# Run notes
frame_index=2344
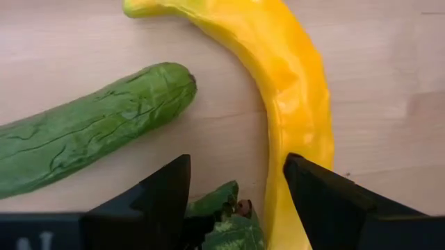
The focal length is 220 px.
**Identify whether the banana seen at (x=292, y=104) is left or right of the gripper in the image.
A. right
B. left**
A. right

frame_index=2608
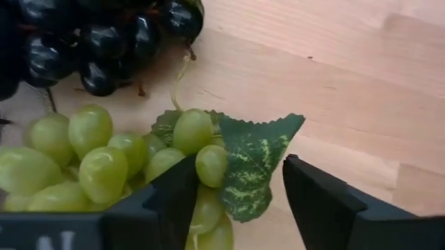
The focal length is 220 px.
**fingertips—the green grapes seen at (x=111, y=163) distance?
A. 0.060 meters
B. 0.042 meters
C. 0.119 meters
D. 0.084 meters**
A. 0.060 meters

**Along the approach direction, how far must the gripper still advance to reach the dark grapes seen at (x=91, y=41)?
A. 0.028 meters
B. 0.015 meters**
B. 0.015 meters

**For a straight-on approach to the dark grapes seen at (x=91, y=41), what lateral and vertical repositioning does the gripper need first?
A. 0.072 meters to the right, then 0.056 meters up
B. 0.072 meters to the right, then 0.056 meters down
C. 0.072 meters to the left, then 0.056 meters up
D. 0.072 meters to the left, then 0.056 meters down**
C. 0.072 meters to the left, then 0.056 meters up

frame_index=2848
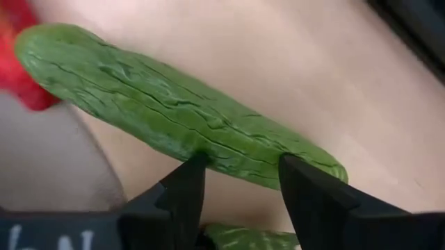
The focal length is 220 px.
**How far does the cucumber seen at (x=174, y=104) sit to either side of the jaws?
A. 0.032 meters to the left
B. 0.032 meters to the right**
A. 0.032 meters to the left

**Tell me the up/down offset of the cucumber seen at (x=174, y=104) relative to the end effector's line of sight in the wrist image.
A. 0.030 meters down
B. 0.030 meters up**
B. 0.030 meters up

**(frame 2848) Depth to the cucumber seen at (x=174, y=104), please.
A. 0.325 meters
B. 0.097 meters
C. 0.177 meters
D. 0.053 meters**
B. 0.097 meters

